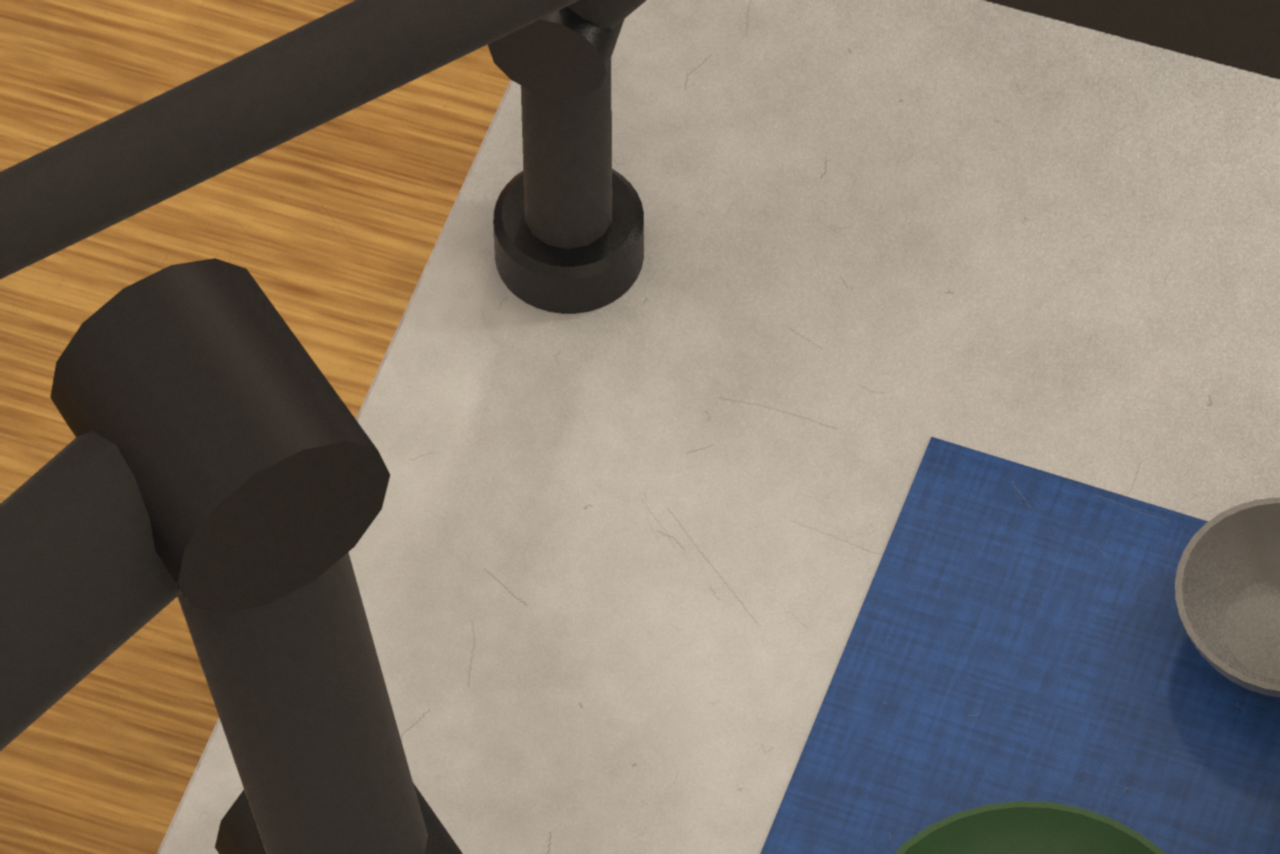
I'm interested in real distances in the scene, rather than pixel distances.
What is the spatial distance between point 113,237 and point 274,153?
4.69 inches

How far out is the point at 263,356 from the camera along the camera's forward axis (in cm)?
162.2

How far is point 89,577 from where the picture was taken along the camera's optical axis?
1617 millimetres

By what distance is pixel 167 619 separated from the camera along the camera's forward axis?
2970 mm

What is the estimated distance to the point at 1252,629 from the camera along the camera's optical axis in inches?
85.02

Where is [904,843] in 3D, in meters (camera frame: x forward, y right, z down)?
(2.062, 0.110, 0.173)

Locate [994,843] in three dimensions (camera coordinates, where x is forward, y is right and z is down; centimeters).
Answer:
(207.9, 14.9, 17.5)

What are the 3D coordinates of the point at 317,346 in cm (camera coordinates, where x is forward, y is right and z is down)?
(308.2, -20.1, -5.0)

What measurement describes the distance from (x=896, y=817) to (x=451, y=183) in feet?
3.65

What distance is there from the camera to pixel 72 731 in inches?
115.22

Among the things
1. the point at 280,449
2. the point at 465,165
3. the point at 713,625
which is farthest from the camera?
the point at 465,165

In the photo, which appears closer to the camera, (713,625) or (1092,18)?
(713,625)

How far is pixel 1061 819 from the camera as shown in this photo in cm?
207.4

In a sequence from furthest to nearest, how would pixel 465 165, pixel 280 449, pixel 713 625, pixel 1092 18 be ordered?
pixel 465 165 > pixel 1092 18 > pixel 713 625 > pixel 280 449

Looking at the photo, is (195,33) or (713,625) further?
(195,33)

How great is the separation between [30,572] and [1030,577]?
2.213ft

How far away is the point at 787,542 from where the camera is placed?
2.19 meters

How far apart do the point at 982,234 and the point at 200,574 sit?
0.75 m

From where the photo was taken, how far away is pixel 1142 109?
2326 mm

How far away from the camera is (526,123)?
2.18m

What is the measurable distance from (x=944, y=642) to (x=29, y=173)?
0.45 m

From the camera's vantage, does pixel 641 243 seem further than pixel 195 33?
No

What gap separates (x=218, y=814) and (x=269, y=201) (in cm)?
107.8
